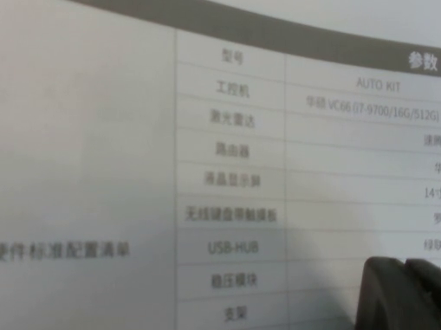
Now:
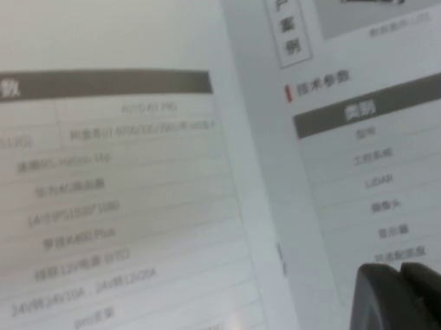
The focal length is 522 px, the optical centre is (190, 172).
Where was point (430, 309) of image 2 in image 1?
on the gripper
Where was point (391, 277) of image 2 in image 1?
on the gripper
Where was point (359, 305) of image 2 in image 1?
on the gripper
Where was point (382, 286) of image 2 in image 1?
on the gripper
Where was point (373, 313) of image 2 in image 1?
on the gripper
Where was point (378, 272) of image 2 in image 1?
on the gripper
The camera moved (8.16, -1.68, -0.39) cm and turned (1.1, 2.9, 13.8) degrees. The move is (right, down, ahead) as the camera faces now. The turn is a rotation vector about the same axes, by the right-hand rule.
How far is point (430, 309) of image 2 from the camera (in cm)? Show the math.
Match in image 1: it moves with the camera, so can't triangulate
Depth: about 9.2 cm
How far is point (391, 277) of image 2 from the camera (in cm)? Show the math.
Match in image 1: it moves with the camera, so can't triangulate
Depth: about 10.2 cm
